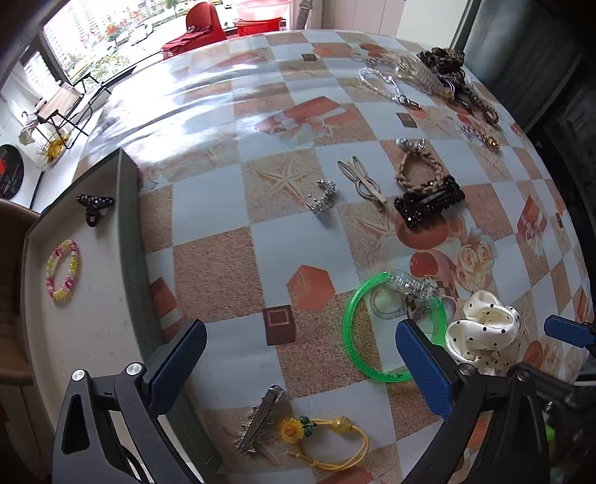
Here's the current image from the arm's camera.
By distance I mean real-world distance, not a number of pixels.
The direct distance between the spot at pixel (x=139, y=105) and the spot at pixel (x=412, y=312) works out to 0.420 m.
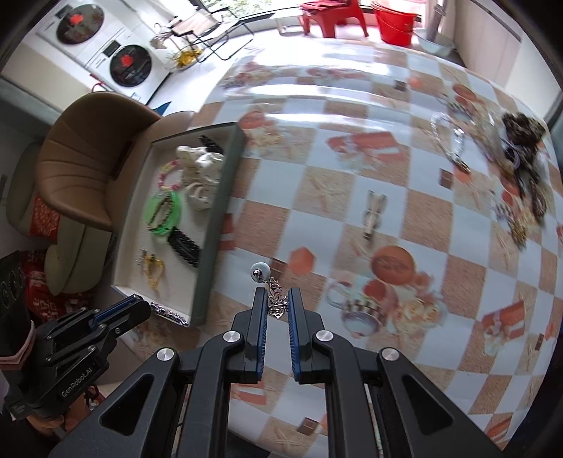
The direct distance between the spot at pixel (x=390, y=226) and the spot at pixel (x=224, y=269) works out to 0.209 m.
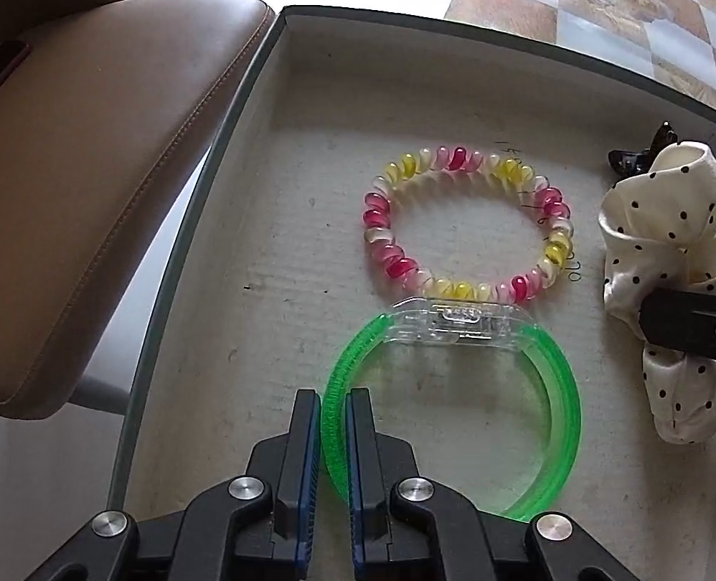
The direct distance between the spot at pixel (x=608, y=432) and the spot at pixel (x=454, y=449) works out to 0.055 m.
